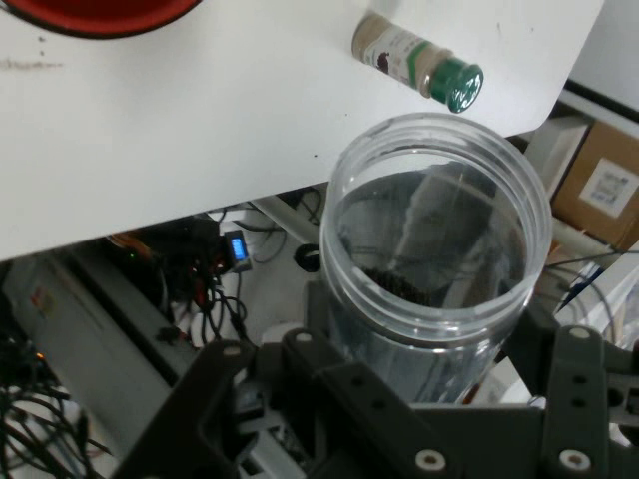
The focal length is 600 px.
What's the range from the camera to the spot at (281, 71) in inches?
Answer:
Approximately 17.6 in
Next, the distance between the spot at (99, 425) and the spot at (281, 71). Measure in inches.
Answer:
Approximately 17.6 in
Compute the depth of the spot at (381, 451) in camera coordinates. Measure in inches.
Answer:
Approximately 3.8 in
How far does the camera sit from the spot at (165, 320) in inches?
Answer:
Approximately 27.7 in
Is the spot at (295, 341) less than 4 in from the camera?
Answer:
No
